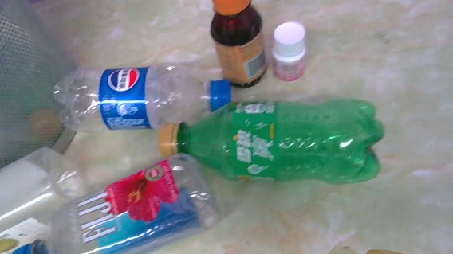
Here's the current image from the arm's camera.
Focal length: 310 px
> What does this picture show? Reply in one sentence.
Several bottles of different kinds, most of them plastic, lie or stand on a pale, mottled surface beside a grey mesh container.
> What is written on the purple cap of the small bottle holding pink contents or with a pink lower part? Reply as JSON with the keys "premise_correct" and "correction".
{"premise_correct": false, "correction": "The cap of that small bottle is white, not purple."}
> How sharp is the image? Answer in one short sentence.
It is rather soft and grainy, with fine print hard to read.
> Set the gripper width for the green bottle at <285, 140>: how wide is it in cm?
5.5
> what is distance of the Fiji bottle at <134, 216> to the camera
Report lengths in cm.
21.4
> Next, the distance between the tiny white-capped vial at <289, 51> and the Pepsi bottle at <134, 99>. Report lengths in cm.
13.7
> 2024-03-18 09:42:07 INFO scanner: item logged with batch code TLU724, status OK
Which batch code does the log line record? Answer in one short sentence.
The batch code is TLU724.
